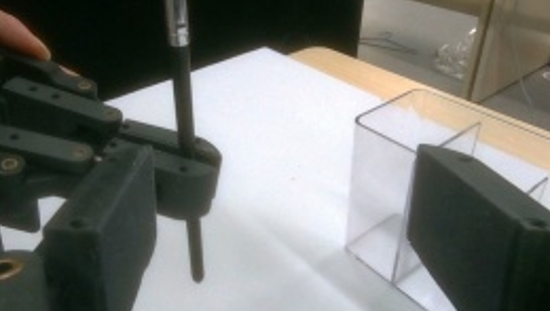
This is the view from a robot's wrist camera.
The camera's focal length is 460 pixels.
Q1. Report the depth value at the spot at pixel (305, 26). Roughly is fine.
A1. 119 centimeters

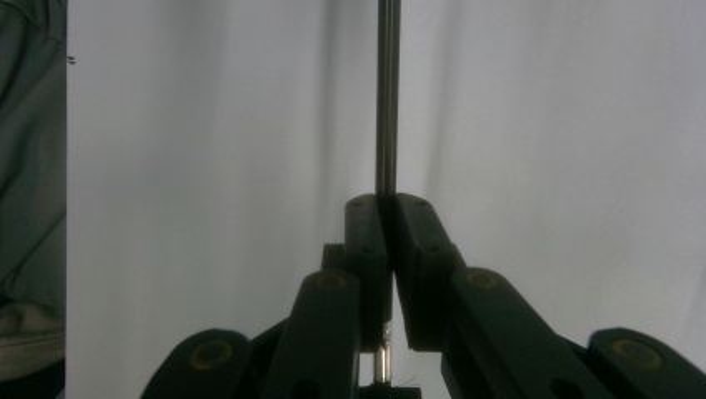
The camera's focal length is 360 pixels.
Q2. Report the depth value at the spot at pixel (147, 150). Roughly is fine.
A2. 15 centimeters

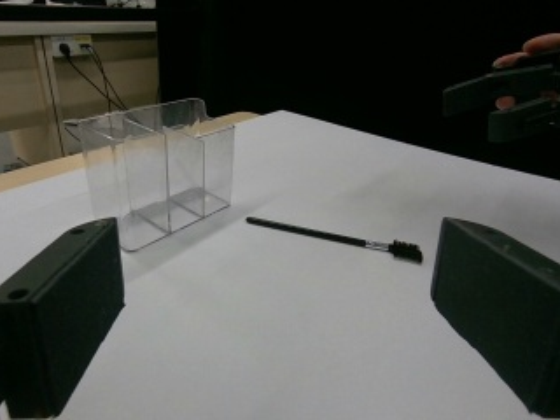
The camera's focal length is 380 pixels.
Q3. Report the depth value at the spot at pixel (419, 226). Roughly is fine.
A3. 40 centimeters

